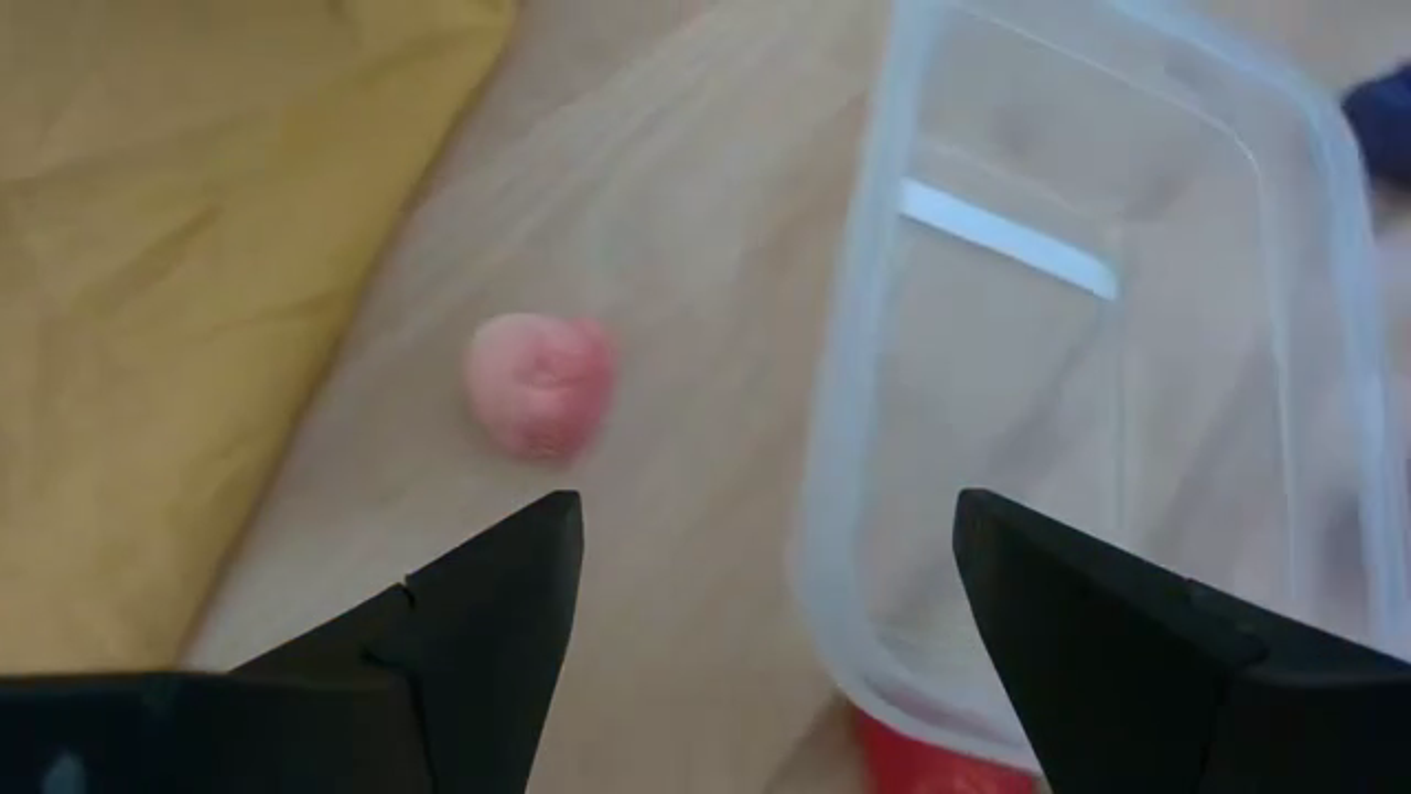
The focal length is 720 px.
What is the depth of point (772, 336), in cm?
17.2
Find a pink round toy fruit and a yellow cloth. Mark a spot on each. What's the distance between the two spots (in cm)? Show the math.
Pink round toy fruit: at (541, 373), depth ≈ 13.7 cm
Yellow cloth: at (223, 124), depth ≈ 14.9 cm
Offset across the image ≈ 8.8 cm
Depth offset = 14.9 - 13.7 = 1.2 cm
Distance = sqrt(offset across the image^2 + depth offset^2) = sqrt(8.8^2 + 1.2^2) = 8.9 cm
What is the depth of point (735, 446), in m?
0.161
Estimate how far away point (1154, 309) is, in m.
0.208
